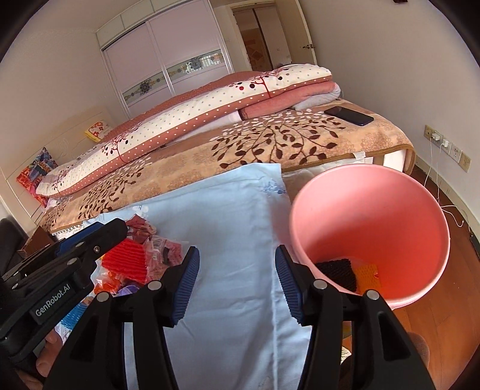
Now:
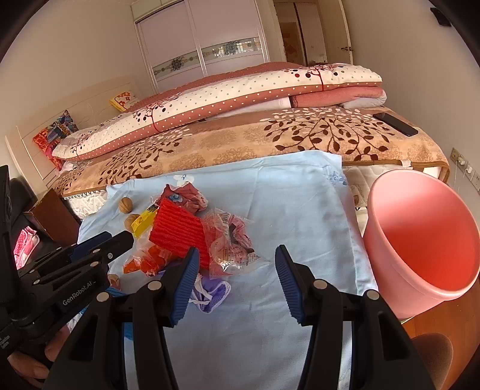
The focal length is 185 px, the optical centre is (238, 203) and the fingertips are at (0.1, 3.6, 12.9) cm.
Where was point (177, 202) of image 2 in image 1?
[129, 232]
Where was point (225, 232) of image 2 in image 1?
[153, 256]
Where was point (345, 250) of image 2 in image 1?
[266, 262]
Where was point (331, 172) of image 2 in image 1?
[266, 183]
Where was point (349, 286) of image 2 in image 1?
[267, 297]
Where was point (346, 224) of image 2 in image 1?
[269, 235]
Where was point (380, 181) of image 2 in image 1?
[313, 183]
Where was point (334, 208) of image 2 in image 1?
[260, 221]
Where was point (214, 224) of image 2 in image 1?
[149, 250]
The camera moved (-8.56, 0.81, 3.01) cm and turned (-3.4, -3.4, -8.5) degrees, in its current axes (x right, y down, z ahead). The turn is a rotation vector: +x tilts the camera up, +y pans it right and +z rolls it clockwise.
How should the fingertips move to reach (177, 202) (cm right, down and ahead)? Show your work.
Same point in image 1: (129, 232)
Lens distortion: too large to triangulate
Estimated depth ≈ 25.5 cm
Right of the camera ≈ -8.7 cm
Down from the camera ≈ -0.2 cm
Offset = (right, down, depth) − fingertips = (-8.7, -0.2, 25.5) − (0.1, 3.6, 12.9) = (-8.8, -3.8, 12.6) cm
Is that point where the fingertips would close? no
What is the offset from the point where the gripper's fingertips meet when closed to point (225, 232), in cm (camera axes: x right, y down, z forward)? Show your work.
Same point in image 1: (153, 256)
Lens distortion: too large to triangulate
Estimated depth ≈ 19.4 cm
Right of the camera = (x − centre x) × depth ÷ focal length = (225 − 238) × 19.4 ÷ 185 = -1.4 cm
Down from the camera = (y − centre y) × depth ÷ focal length = (232 − 203) × 19.4 ÷ 185 = 3.0 cm
Offset = (right, down, depth) − fingertips = (-1.4, 3.0, 19.4) − (0.1, 3.6, 12.9) = (-1.5, -0.6, 6.5) cm
Is that point where the fingertips would close? no
